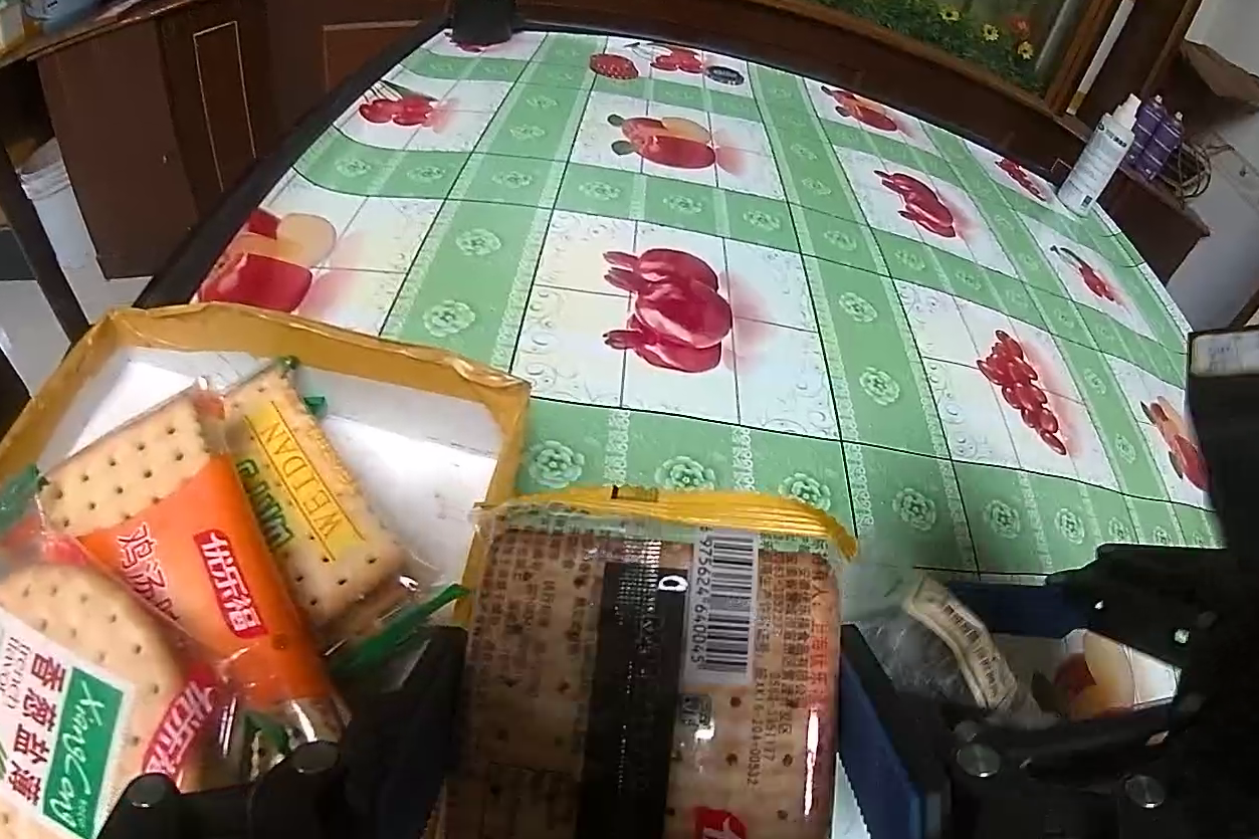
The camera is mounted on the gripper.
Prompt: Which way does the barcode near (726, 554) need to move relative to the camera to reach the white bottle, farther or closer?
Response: Farther.

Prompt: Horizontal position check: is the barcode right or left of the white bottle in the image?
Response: Left.

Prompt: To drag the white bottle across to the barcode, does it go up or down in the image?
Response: Down.

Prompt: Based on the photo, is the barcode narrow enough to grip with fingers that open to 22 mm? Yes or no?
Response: Yes.

